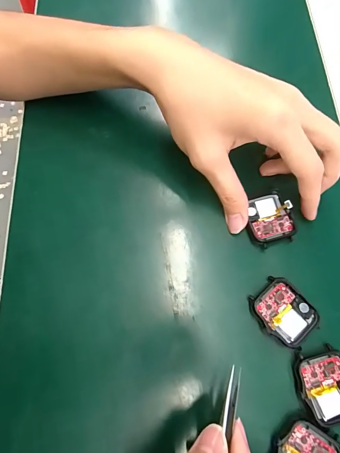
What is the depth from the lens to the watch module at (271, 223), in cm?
24.3
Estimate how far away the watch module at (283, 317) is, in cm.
22.0
